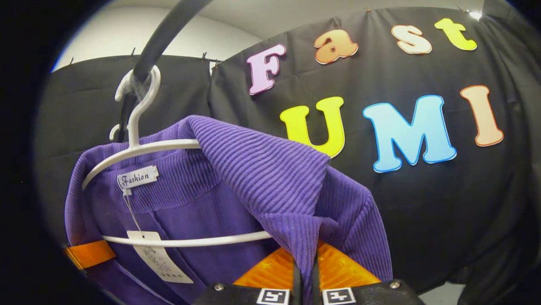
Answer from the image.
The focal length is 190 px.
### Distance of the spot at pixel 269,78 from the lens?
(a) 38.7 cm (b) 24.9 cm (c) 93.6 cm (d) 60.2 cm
c

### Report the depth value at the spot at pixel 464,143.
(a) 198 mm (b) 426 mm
b

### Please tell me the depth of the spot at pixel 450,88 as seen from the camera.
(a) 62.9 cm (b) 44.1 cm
b

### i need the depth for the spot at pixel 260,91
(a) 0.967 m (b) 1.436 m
a

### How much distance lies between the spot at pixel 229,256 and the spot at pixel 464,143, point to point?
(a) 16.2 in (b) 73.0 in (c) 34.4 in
c

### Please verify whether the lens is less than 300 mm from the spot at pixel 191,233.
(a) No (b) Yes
b

